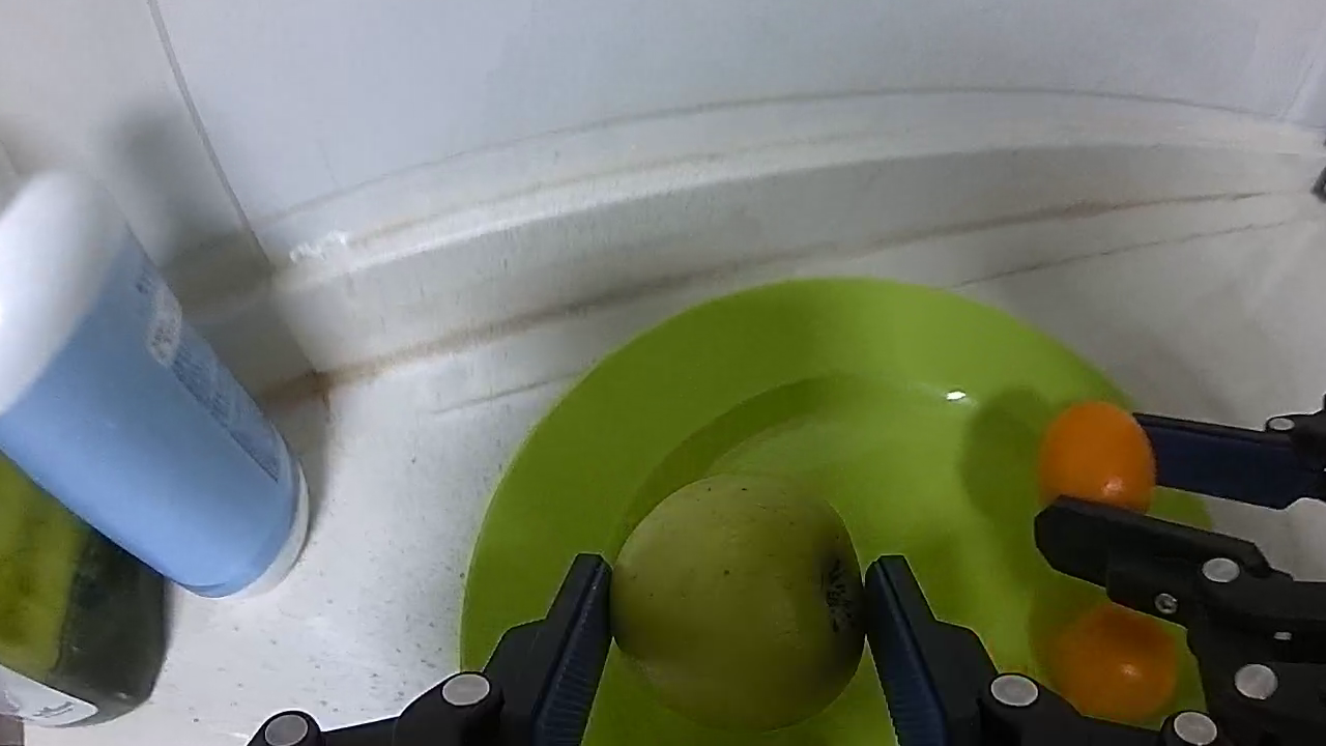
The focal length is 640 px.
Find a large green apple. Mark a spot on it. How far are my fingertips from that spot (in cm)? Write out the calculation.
Where the fingertips would meet: pixel (736, 573), depth ≈ 13.1 cm
Large green apple: pixel (737, 584), depth ≈ 9.6 cm
Forward = object depth - fingertip depth = 9.6 - 13.1 = -3.5 cm
Right of the fingertips ≈ 0.0 cm
Down from the fingertips ≈ -0.7 cm
Straight-line distance = √(forward² + right² + down²) = √((-3.5)² + 0.0² + (-0.7)²) = 3.6 cm
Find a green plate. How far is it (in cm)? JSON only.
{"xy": [910, 402], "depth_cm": 19.6}
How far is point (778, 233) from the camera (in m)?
0.229
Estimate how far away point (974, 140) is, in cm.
22.6
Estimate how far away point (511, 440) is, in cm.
19.0
